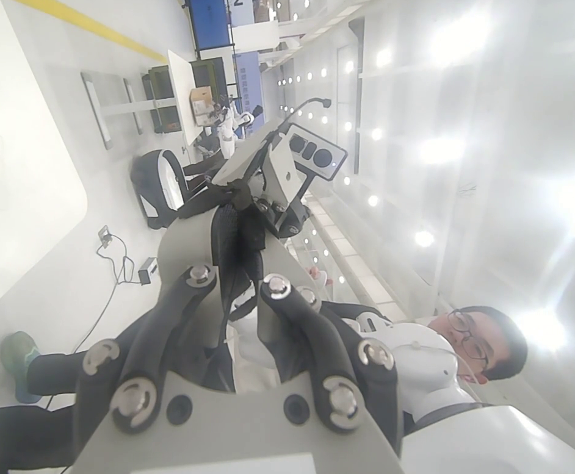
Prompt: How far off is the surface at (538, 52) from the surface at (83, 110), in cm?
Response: ~464.3 cm.

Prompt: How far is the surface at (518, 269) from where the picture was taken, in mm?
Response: ~4026 mm.

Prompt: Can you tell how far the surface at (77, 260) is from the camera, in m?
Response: ~1.336 m.

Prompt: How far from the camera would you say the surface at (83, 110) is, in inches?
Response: ~59.6 in.

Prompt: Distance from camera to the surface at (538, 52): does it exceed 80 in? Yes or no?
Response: Yes.

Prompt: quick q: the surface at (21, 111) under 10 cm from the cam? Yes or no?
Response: No.

